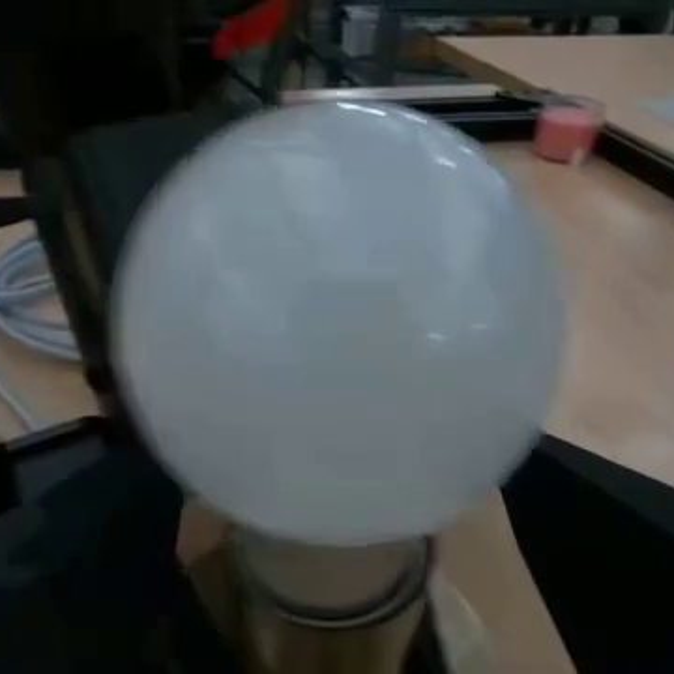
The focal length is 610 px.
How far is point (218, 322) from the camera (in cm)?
6.9
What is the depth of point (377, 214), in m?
0.070
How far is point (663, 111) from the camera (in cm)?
62.1
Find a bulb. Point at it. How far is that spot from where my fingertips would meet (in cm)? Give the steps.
Where the fingertips would meet: at (338, 445), depth: about 10.9 cm
Bulb: at (337, 324), depth: about 6.9 cm
Ahead = object depth - fingertip depth = 6.9 - 10.9 = -4.0 cm
Right of the fingertips: about -0.4 cm
Down from the fingertips: about -2.0 cm
Total distance = sqrt(ahead^2 + right^2 + down^2) = sqrt((-4.0)^2 + (-0.4)^2 + (-2.0)^2) = 4.5 cm
